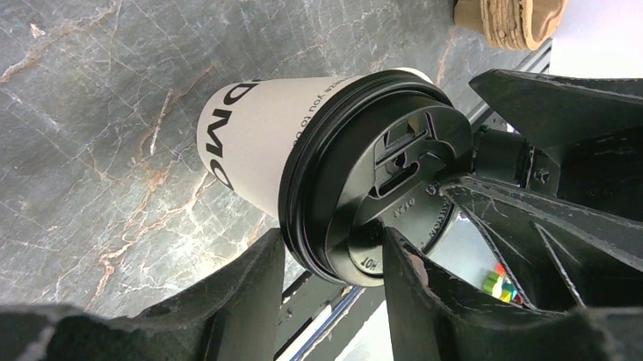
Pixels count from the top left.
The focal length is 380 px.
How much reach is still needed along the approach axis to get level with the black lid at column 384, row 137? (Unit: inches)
0.6 inches
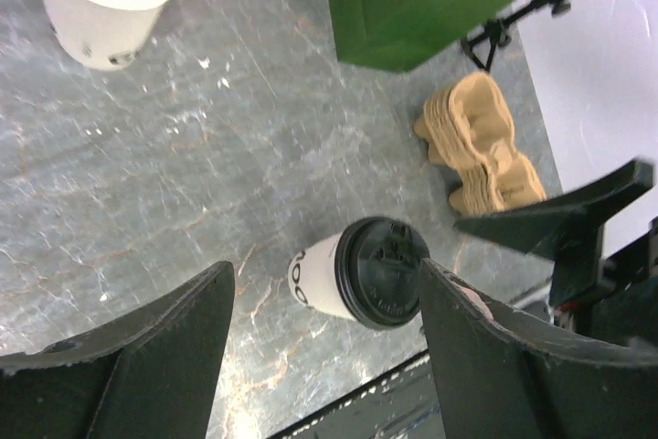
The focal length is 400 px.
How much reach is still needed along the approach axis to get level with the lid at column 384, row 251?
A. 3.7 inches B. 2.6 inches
A. 3.7 inches
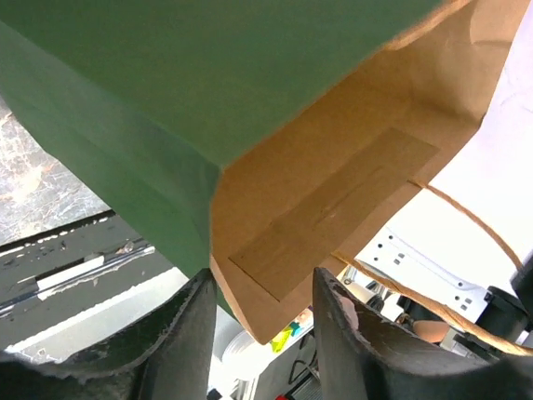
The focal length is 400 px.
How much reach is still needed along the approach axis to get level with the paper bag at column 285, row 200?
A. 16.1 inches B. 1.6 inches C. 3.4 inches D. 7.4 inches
C. 3.4 inches
